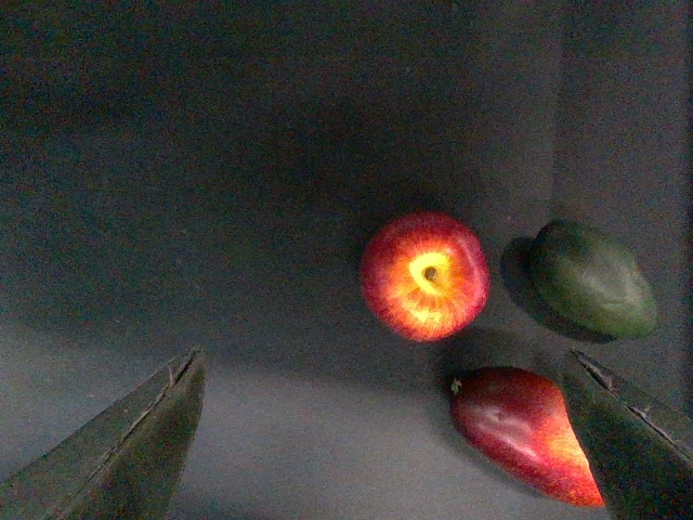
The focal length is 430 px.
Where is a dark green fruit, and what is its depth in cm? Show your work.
Position in the image: (592, 277)
Endpoints: (568, 320), (622, 245)
Size in pixels = √((622 - 568)² + (320 - 245)²) = 92 px
True size ≈ 6.1 cm
Distance from the camera = focal length · true size / size in pixels = 430 · 6.1 / 92 = 28.5 cm
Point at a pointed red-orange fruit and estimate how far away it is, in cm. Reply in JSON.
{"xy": [520, 432], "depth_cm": 24.7}
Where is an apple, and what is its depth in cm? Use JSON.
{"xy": [425, 276], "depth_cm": 25.7}
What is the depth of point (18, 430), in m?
0.279
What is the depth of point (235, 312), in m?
0.302
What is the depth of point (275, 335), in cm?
30.0
